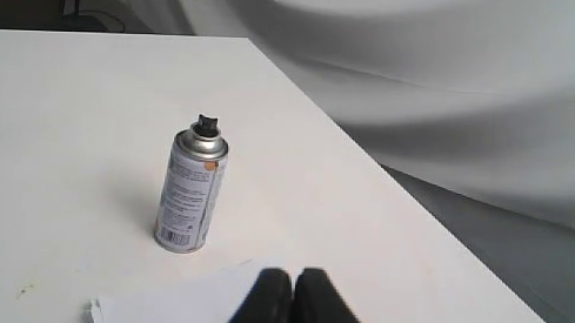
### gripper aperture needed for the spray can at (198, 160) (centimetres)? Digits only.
5.4

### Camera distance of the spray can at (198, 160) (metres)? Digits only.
0.570

